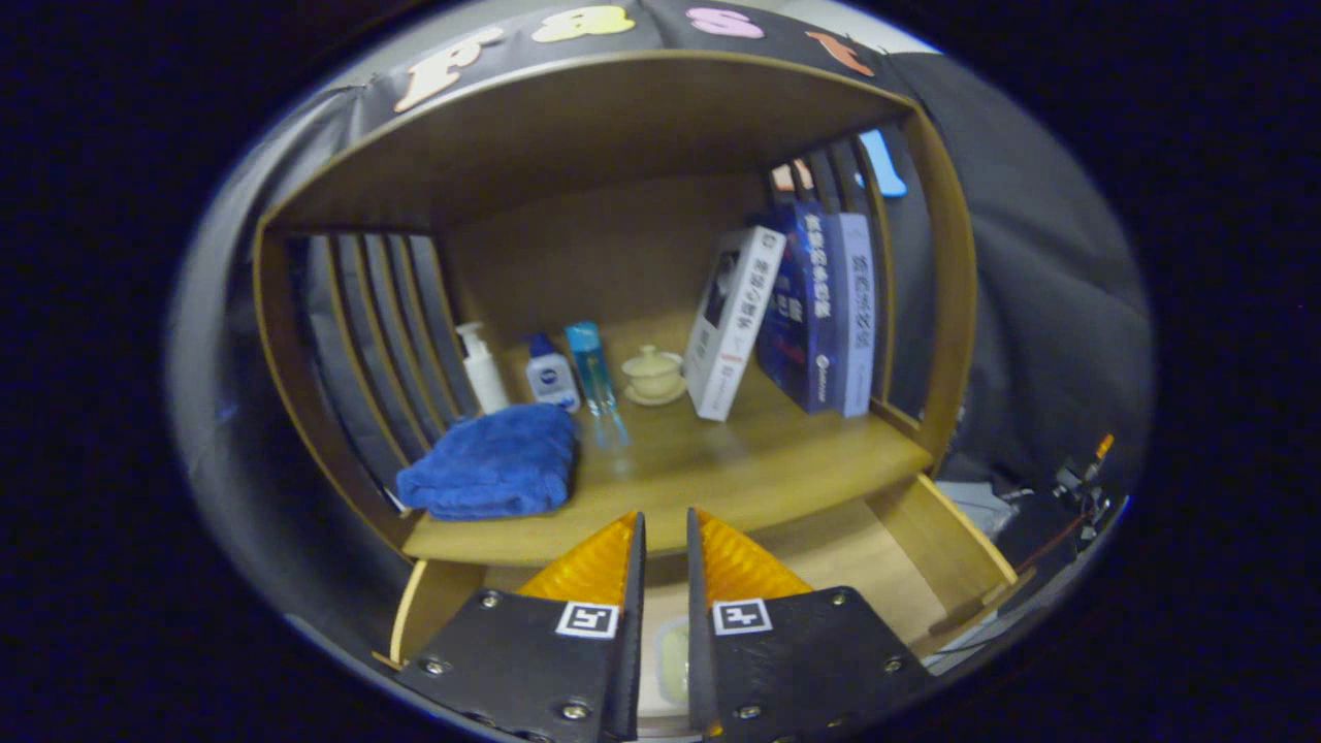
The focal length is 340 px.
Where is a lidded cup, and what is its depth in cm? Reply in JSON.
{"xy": [653, 374], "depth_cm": 42.7}
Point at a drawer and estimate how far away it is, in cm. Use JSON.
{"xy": [876, 558], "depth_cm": 26.3}
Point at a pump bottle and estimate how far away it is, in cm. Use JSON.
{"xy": [482, 369], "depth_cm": 42.1}
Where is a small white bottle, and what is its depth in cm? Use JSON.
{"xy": [552, 377], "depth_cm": 45.2}
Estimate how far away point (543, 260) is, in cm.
45.3
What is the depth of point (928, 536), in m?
0.22
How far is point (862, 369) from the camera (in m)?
0.33
